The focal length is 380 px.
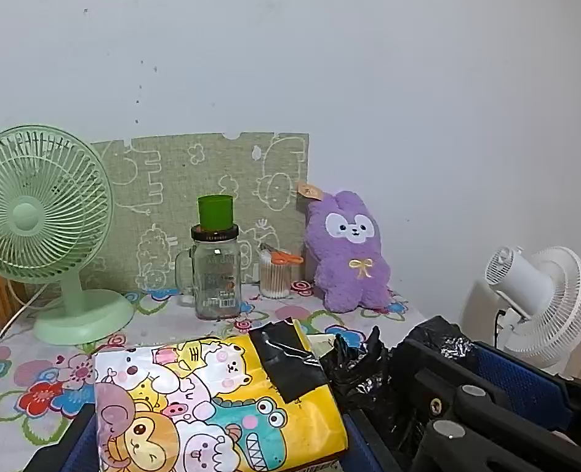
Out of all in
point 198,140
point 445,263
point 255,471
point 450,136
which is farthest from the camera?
point 445,263

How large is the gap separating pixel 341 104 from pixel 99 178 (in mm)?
459

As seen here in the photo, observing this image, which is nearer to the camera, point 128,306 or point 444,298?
point 128,306

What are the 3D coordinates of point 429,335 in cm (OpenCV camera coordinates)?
(5.4, 3.5, 13.4)

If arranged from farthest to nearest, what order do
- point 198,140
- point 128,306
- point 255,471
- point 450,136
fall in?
point 450,136 > point 198,140 > point 128,306 > point 255,471

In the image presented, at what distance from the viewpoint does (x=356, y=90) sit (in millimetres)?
690

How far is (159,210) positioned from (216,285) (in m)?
0.20

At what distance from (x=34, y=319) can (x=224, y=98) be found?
1.690ft

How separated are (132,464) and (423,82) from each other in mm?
817

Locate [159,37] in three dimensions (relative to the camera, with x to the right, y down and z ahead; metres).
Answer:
(-0.207, -0.359, 0.573)

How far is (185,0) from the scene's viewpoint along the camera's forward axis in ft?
1.86

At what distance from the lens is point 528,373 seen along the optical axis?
4.33 inches

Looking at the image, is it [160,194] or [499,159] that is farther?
[499,159]

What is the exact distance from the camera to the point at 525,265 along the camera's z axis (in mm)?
702

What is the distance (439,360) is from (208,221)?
478mm

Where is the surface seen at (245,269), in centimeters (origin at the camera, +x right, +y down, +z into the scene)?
(-8.5, 6.5, 71.8)

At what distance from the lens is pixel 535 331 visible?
0.69 metres

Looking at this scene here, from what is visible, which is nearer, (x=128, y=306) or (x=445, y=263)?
(x=128, y=306)

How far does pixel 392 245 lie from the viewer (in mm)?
795

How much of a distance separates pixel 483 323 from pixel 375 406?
38.64 inches

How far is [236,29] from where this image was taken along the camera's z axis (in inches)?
23.81

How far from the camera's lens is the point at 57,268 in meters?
0.43

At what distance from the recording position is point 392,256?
0.80 m
